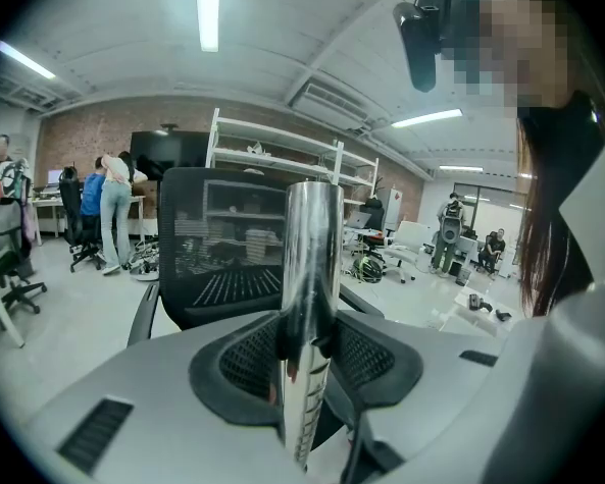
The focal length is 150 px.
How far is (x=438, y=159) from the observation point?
11.017 feet

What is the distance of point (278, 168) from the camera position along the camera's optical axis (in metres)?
2.745

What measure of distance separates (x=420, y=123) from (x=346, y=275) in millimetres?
3596

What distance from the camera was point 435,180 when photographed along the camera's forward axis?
4.724m

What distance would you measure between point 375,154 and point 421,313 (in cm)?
404.5

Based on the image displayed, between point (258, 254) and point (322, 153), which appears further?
point (322, 153)

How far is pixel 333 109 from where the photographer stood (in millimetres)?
2272

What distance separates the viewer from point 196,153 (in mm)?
1784

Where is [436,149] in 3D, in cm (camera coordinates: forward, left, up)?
(313.7, -377.4, 259.5)

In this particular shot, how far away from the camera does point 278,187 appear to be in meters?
0.578

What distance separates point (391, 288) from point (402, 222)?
1.241 meters

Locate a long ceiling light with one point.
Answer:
(208, 12)

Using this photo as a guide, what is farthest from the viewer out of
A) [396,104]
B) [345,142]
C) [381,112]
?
[345,142]

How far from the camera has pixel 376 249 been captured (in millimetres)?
2999

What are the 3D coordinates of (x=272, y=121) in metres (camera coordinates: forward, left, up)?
(2.480, 0.570, 2.300)

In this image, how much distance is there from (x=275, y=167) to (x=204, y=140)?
1304mm

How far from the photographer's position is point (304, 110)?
2.442 m

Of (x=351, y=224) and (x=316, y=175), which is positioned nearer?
(x=351, y=224)
